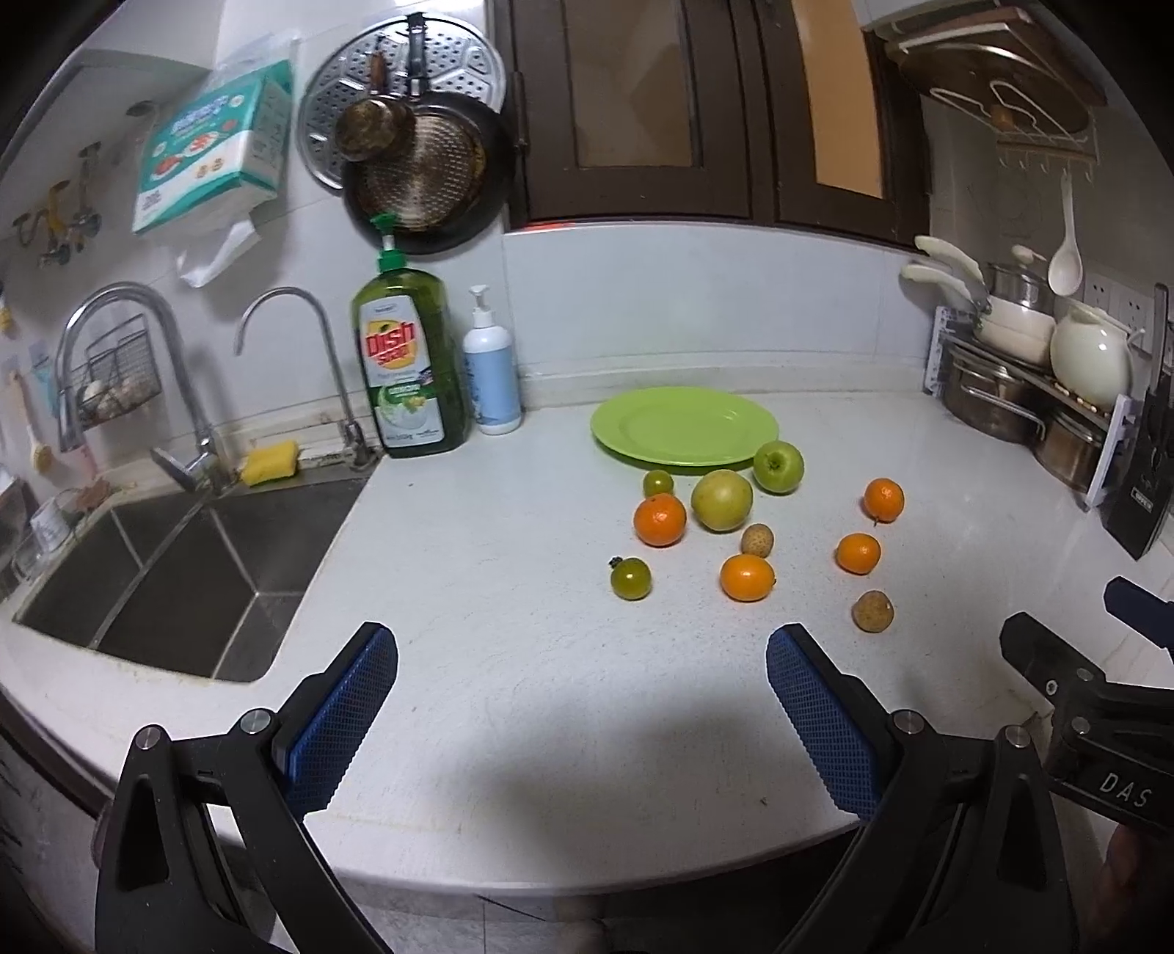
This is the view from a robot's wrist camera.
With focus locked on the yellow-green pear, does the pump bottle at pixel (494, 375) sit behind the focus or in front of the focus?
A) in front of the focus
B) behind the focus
B) behind the focus
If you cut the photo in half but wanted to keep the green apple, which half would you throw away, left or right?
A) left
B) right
A) left
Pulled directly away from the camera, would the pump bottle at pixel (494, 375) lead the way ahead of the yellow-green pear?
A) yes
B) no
A) yes
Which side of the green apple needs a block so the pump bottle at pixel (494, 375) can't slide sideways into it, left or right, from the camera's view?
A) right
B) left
B) left
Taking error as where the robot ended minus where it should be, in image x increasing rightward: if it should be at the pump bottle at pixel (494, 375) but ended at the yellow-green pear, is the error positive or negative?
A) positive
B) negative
A) positive
